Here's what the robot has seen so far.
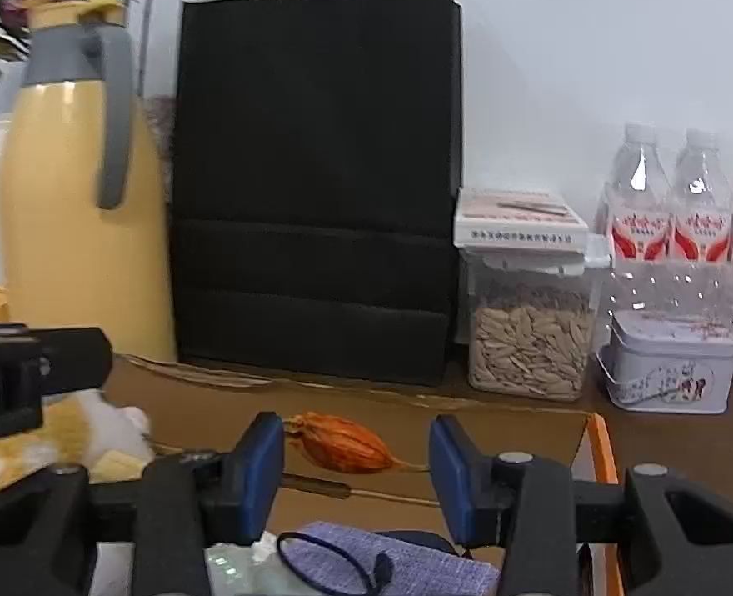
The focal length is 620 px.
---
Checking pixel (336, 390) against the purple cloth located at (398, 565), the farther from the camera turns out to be pixel (336, 390).
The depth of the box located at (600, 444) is two hundred seventy-eight millimetres.
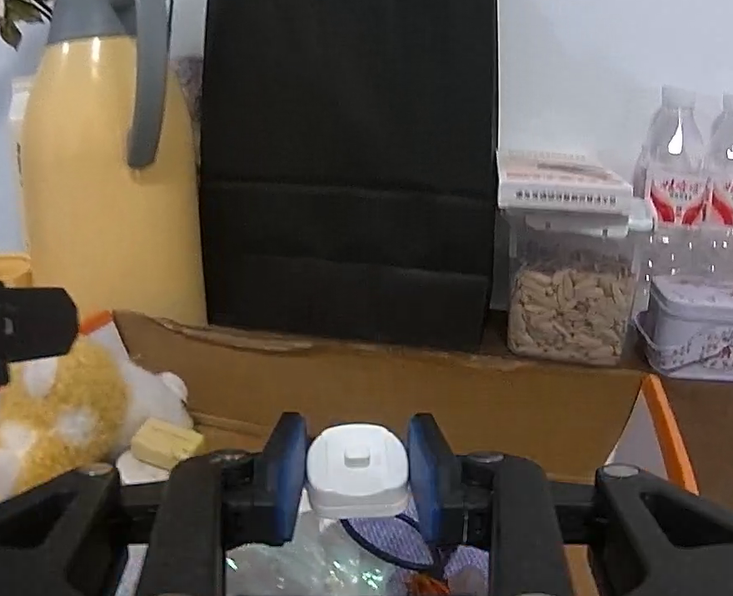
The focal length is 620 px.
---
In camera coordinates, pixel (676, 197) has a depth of four hundred eighty-six millimetres.
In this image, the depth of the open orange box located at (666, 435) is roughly two hundred forty-four millimetres.
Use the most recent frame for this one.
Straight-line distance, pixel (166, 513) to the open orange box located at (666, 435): two hundred thirty-one millimetres.
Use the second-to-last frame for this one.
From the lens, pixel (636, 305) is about five hundred nineteen millimetres away.
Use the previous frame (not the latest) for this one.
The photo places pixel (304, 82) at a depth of four hundred ninety-one millimetres.
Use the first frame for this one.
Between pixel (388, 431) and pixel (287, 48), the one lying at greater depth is pixel (287, 48).
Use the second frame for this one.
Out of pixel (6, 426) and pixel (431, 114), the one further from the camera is pixel (431, 114).
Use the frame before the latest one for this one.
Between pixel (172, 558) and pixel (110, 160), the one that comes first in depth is pixel (172, 558).
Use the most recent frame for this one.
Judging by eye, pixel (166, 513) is seventy-seven millimetres from the camera.
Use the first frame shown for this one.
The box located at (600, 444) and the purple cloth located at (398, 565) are one hundred twelve millimetres apart.
